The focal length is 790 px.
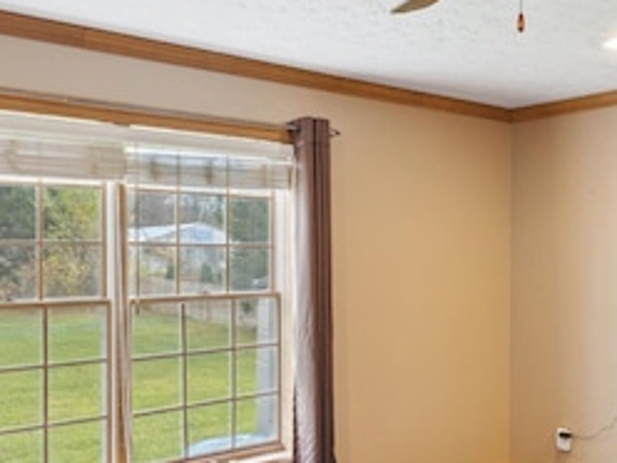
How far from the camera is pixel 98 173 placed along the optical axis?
3.68 meters

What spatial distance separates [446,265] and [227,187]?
4.69ft

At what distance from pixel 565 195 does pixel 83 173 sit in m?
2.66

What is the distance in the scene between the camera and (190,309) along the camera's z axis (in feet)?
13.2

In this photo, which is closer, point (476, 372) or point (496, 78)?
point (496, 78)

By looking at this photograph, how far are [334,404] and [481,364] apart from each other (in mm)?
1120

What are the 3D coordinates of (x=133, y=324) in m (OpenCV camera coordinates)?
(-0.76, 0.43, 3.86)

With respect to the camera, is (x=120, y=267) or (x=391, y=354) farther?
(x=391, y=354)

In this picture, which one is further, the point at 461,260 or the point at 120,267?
the point at 461,260

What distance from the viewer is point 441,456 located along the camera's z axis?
15.4 feet

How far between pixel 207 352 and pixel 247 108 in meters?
1.22

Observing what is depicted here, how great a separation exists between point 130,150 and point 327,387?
4.78ft

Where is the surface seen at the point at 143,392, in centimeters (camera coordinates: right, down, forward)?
(-74, 75, 392)

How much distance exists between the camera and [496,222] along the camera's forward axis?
4.93 meters

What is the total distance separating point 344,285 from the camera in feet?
14.2

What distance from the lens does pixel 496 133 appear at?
4927mm

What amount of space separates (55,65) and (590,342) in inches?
122

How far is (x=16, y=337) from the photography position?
3.62 meters

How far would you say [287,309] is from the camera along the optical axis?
4.25m

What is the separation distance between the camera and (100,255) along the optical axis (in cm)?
381

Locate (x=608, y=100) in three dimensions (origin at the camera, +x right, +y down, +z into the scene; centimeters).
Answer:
(172, -76, 433)
